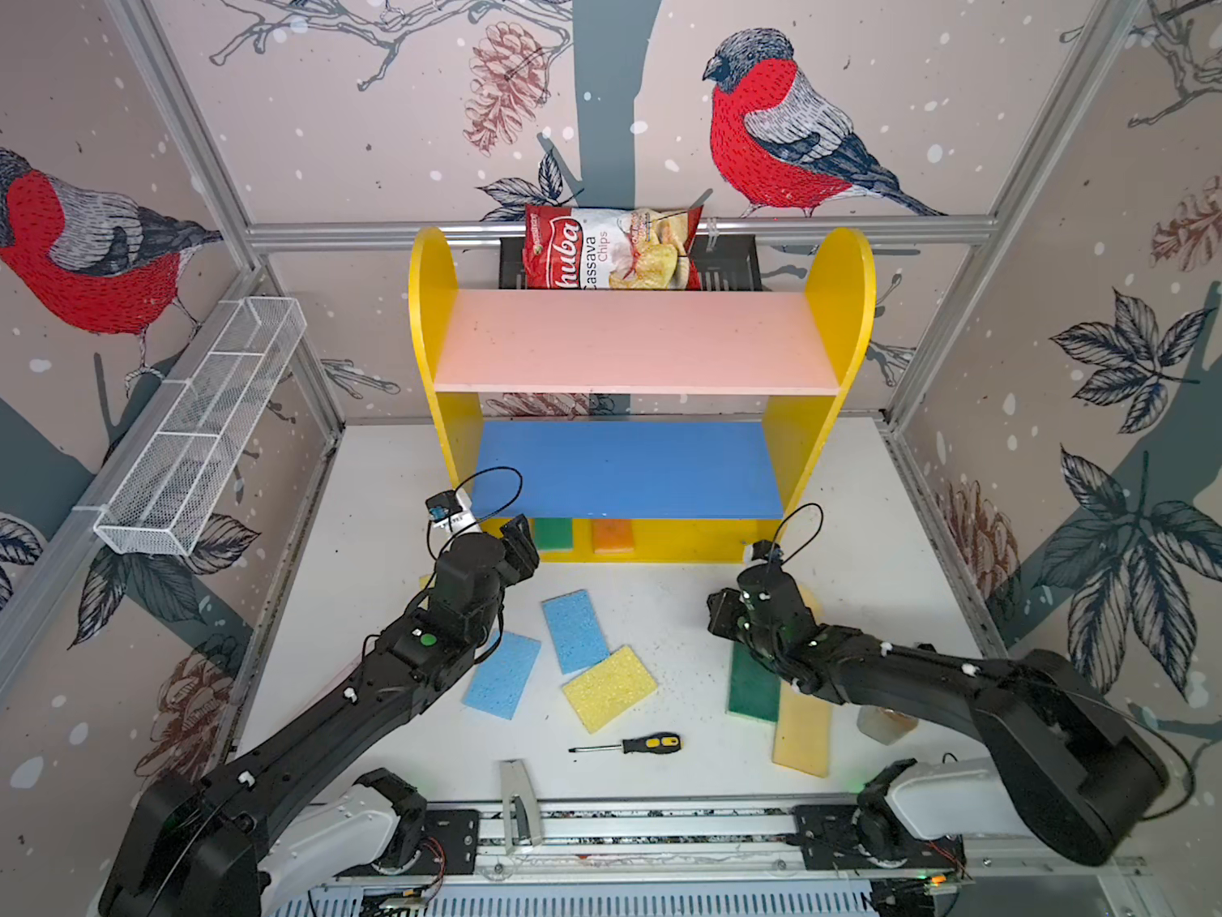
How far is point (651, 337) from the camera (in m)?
0.769
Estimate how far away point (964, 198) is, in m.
0.924
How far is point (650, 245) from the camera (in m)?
0.875
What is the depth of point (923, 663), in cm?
55.0
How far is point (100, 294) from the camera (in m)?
0.701
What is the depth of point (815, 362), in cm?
75.1
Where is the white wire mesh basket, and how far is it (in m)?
(169, 494), 0.721 m
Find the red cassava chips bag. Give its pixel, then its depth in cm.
(567, 248), 88.3 cm
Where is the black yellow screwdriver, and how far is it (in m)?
(656, 742), 0.810 m
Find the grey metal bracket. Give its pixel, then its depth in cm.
(515, 780), 77.7 cm
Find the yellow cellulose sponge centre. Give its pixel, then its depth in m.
(611, 685), 0.870 m
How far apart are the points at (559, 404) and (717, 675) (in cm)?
63.5
